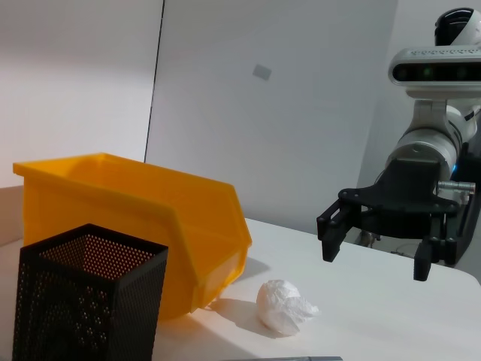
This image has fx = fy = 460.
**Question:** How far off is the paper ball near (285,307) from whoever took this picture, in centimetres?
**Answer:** Around 44.5 cm.

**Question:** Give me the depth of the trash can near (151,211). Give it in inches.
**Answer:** Around 15.9 in.

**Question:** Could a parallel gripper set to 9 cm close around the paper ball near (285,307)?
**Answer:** Yes.

